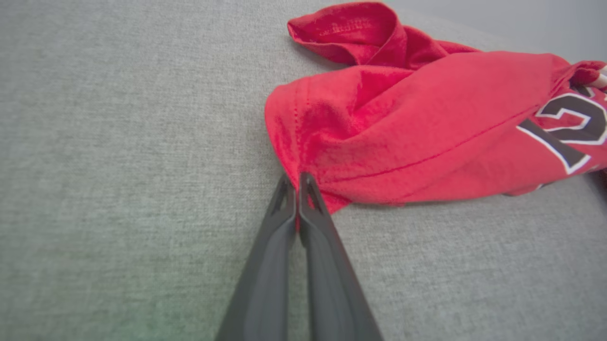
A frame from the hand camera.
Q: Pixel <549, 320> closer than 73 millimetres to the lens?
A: No
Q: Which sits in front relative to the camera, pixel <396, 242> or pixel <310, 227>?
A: pixel <310, 227>
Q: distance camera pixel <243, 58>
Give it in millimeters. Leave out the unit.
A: 149
